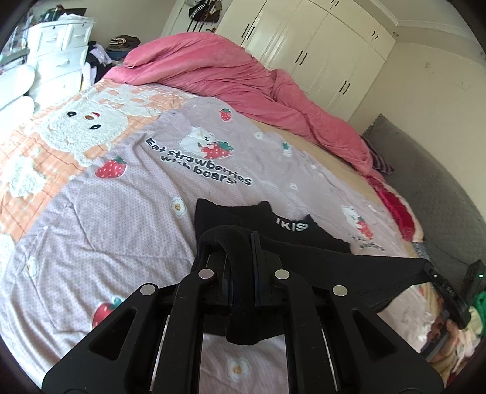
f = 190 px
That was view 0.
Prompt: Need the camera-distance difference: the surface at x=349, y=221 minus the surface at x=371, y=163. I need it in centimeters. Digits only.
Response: -64.9

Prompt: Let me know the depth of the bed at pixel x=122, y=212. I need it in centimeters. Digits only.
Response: 24.6

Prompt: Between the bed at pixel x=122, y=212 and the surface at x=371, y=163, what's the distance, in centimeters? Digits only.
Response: 158.3

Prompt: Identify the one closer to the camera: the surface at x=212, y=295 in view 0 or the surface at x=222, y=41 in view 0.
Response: surface at x=212, y=295 in view 0

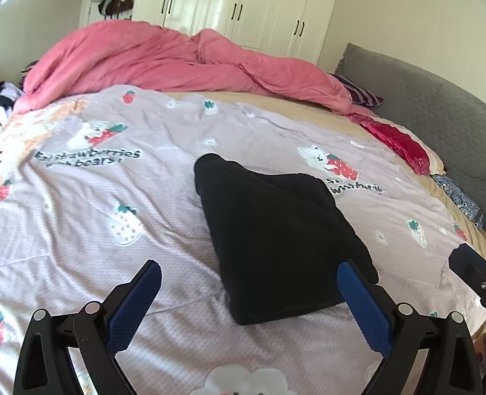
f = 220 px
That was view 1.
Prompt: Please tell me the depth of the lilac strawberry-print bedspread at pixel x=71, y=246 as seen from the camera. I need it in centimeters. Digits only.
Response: 21.2

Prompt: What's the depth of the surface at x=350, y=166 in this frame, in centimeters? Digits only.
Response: 54.1

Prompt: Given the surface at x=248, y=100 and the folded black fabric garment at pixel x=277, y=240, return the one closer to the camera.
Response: folded black fabric garment at pixel x=277, y=240

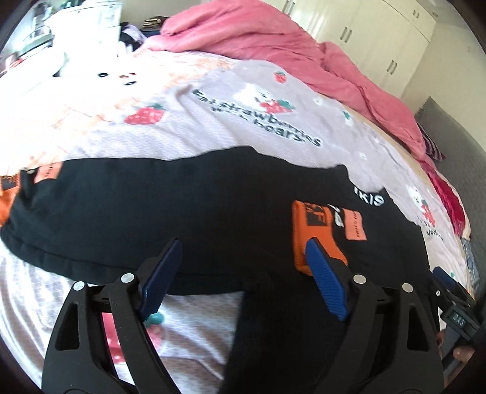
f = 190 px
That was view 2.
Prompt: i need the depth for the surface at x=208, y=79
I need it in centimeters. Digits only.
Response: 40.2

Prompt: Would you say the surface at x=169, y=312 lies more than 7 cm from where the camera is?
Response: Yes.

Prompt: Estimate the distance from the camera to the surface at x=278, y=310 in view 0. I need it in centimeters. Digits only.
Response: 6.4

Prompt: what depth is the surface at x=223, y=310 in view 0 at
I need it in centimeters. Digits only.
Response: 6.5

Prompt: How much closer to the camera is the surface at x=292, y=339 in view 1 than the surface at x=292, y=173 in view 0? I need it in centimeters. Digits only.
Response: 41.0

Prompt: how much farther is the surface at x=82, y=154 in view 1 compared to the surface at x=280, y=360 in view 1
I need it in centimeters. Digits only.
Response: 17.9

